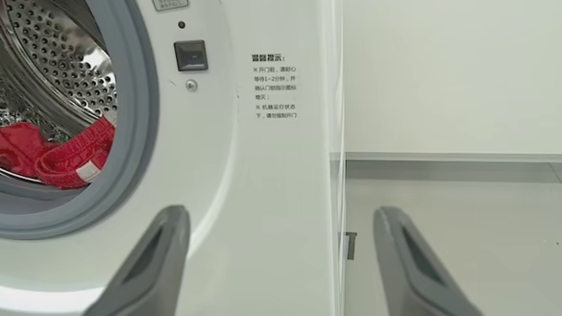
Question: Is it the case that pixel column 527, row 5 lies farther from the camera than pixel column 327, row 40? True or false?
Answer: true

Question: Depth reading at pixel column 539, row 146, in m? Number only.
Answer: 0.907

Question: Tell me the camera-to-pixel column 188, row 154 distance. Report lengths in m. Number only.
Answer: 0.353

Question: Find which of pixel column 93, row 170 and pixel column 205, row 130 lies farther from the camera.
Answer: pixel column 93, row 170

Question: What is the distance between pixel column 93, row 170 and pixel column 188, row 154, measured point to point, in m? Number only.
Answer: 0.133

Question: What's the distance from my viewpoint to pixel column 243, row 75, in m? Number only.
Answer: 0.305

